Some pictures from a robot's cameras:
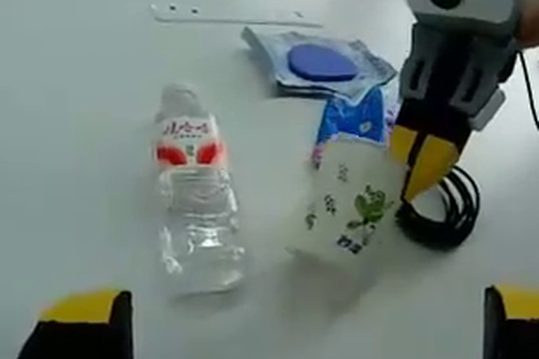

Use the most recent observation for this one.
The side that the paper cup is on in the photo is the right.
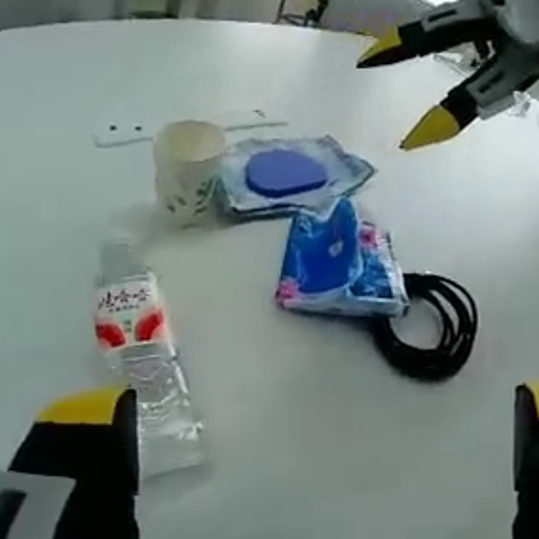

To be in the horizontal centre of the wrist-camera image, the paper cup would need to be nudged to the right.
